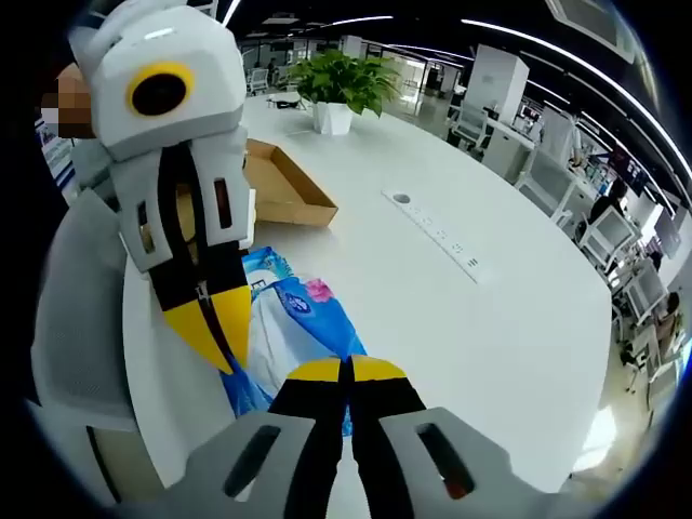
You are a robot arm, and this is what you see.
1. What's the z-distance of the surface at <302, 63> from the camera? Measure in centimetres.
Approx. 56.1 cm
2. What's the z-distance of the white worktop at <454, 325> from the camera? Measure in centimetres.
Approx. 29.6 cm
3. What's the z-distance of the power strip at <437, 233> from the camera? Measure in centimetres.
Approx. 43.1 cm
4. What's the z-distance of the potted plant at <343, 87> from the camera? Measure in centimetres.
Approx. 58.1 cm
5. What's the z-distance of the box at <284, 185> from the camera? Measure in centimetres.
Approx. 44.7 cm
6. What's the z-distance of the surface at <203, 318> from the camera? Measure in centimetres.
Approx. 9.1 cm
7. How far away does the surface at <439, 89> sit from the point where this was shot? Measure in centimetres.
Approx. 460.8 cm
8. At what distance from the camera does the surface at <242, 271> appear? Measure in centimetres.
Approx. 10.2 cm
